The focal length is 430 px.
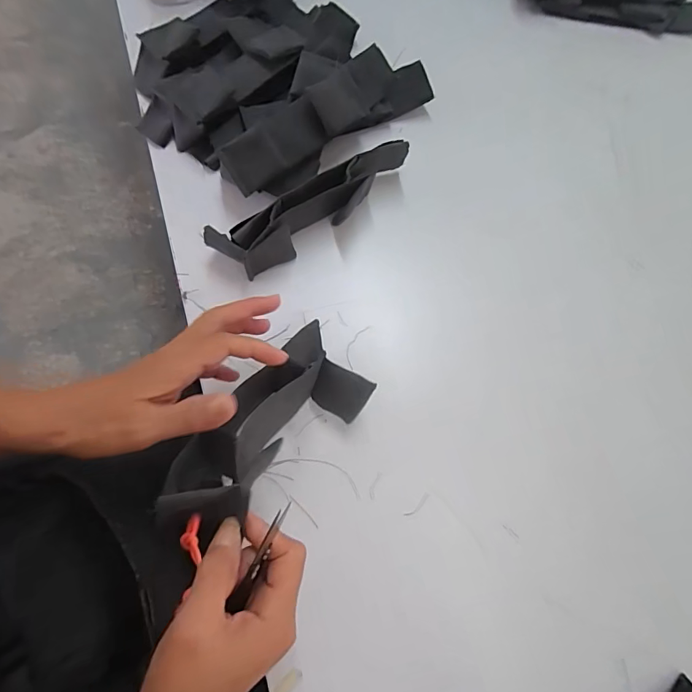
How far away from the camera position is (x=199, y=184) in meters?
0.434

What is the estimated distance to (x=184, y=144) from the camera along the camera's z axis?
436 millimetres

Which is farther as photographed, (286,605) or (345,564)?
(345,564)

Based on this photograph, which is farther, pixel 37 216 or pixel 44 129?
pixel 44 129

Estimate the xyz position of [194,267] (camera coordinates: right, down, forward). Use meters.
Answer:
(-0.142, -0.074, 0.403)

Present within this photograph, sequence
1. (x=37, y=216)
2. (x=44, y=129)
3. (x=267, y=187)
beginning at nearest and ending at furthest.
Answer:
1. (x=267, y=187)
2. (x=37, y=216)
3. (x=44, y=129)

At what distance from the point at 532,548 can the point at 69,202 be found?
1590mm

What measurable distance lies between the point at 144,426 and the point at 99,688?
0.625 ft

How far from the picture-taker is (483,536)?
340 millimetres

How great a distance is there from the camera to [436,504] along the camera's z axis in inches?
13.62

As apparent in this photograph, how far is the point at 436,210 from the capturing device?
0.425m

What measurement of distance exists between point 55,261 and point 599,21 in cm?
143.8

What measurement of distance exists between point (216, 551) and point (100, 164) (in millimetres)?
1603

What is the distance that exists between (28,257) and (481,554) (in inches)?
60.23

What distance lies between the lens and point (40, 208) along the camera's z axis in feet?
4.461

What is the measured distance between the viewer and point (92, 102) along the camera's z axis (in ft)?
4.869

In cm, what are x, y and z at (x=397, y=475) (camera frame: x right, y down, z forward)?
(4.2, 10.6, 35.3)

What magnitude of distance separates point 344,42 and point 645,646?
588 millimetres

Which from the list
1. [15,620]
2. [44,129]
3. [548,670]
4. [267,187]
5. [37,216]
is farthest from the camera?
[44,129]

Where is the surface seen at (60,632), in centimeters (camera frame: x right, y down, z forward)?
(-18.1, 18.1, 27.2)

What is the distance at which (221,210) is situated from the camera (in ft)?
1.404

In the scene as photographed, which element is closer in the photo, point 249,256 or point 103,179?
point 249,256

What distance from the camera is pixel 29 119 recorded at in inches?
60.88
